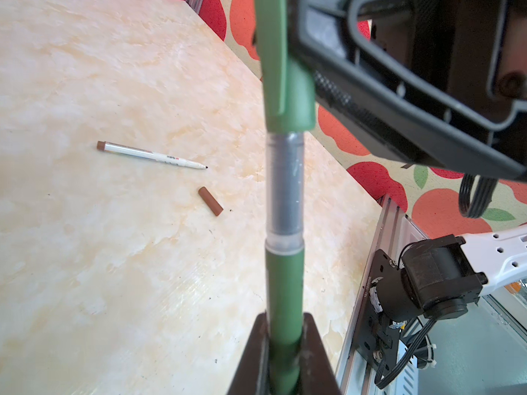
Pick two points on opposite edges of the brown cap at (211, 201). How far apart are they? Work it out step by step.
Actual span ~ 4.1 cm
Opposite edges: (200, 188), (220, 213)
Span in pixels = sqrt((220 - 200)**2 + (213 - 188)**2) = 32 px
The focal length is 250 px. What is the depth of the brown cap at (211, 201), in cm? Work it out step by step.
Depth = focal length * actual span / span in pixels = 250 * 4.1 / 32 = 32.0 cm
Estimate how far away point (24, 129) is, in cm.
26.7
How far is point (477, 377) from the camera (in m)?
0.45
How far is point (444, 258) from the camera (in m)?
0.32
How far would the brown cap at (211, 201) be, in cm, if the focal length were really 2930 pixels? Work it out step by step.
Depth = focal length * actual span / span in pixels = 2930 * 4.1 / 32 = 375.4 cm
